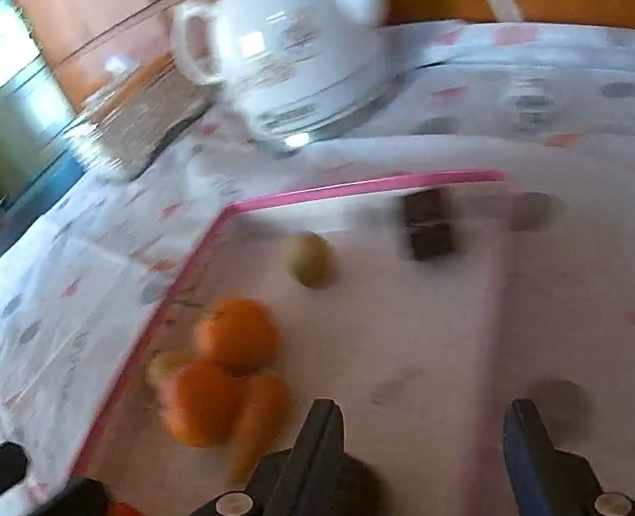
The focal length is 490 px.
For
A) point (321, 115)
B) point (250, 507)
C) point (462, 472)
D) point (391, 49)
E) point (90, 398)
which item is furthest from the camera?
point (391, 49)

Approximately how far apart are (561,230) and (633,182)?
52 mm

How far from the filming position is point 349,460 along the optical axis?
162 millimetres

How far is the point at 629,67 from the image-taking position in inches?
11.86

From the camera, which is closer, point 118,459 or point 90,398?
point 118,459

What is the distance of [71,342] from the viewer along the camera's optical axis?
1.170ft

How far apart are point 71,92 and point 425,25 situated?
3.849ft

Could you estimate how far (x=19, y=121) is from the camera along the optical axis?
3.472 metres

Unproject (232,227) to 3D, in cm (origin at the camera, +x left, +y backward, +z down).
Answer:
(5.7, -32.2, -2.0)

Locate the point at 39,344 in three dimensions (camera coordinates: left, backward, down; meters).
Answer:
(0.255, -0.384, 0.071)

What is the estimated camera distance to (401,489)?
0.164 metres

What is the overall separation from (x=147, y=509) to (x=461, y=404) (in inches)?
6.19

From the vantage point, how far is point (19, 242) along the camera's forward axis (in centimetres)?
63.8

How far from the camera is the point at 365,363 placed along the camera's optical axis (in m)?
0.213

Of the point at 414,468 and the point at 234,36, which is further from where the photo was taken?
the point at 234,36

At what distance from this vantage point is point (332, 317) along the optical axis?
0.797ft

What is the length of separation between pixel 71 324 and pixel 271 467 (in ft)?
1.151

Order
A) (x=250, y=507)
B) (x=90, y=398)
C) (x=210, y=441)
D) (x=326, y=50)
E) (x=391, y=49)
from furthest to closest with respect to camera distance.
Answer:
(x=391, y=49)
(x=326, y=50)
(x=90, y=398)
(x=210, y=441)
(x=250, y=507)

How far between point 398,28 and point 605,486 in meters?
0.451

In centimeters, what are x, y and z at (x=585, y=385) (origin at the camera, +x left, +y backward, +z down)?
(-10.1, -16.1, 4.9)

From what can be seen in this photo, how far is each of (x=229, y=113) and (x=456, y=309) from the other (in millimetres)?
435

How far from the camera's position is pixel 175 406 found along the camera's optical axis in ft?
0.653

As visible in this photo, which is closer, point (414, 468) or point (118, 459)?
point (414, 468)
